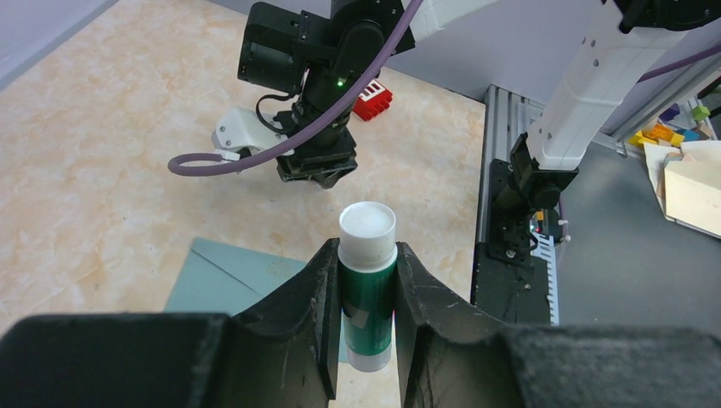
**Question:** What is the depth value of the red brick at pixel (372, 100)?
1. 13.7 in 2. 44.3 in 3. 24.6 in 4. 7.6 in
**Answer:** 3

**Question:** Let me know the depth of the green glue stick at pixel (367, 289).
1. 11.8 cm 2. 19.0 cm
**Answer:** 1

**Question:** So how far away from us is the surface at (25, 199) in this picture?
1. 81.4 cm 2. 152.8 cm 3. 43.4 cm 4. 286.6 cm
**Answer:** 3

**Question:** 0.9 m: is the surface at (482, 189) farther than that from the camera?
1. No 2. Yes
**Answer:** 1

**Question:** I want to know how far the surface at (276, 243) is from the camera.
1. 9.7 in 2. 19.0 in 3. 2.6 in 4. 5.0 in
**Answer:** 2

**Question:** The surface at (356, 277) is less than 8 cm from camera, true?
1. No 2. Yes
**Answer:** 1

